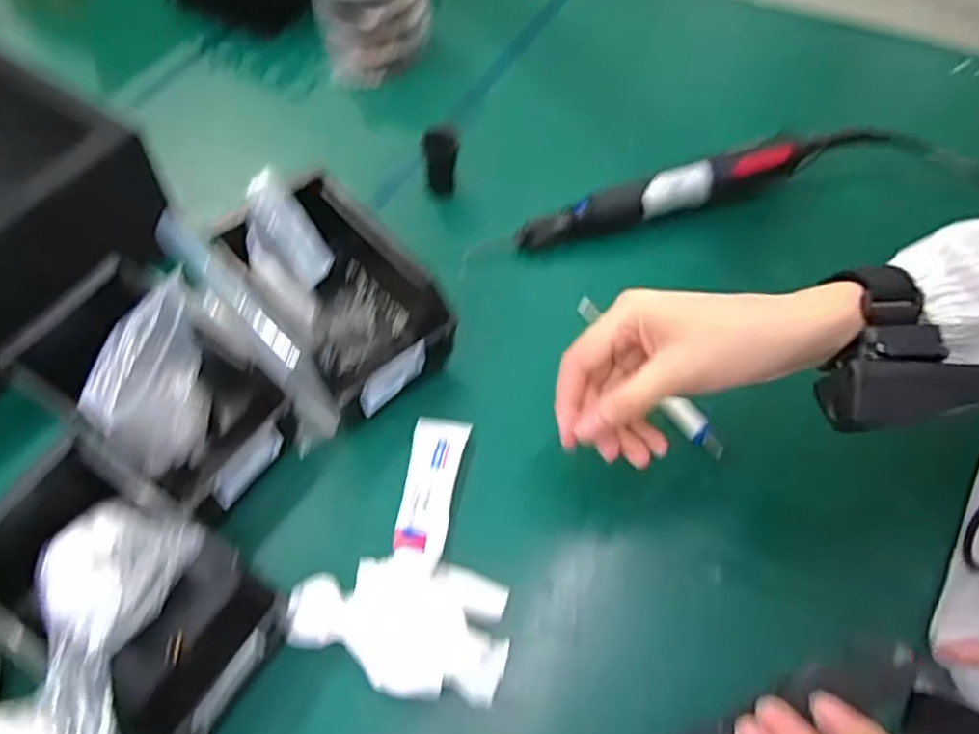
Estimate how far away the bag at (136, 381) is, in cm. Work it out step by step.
Endpoints: (158, 283), (156, 480)
Real span ≈ 12.9 cm
Span in the image = √((158 − 156)² + (480 − 283)²) = 197 px
Focal length ≈ 680 px
Depth = focal length × real span ÷ span in the image = 680 × 12.9 ÷ 197 = 44.5 cm
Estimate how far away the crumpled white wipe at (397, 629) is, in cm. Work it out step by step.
Endpoints: (292, 589), (507, 660)
Real span ≈ 13.5 cm
Span in the image = √((507 − 292)² + (660 − 589)²) = 226 px
Depth = focal length × real span ÷ span in the image = 680 × 13.5 ÷ 226 = 40.6 cm
